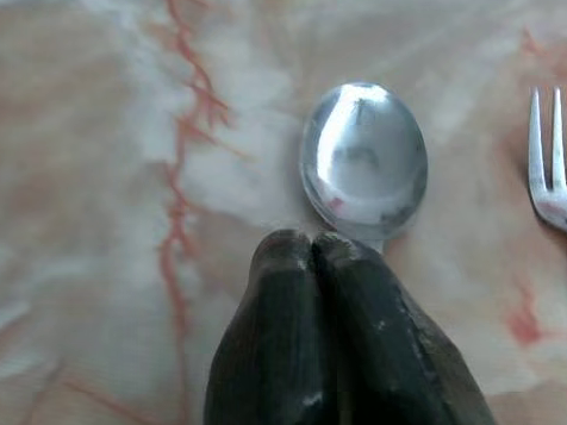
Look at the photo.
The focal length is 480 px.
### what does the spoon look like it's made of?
shiny metal, probably stainless steel

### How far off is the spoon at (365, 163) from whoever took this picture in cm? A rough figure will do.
15

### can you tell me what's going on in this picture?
a dark two-fingered gripper is reaching over the handle of a shiny spoon on a marble-patterned surface, with part of a fork at the right edge.

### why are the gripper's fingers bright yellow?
they aren't yellow, the gripper's fingers are black.

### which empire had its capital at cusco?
the inca empire

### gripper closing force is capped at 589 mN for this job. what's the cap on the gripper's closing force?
589 mN

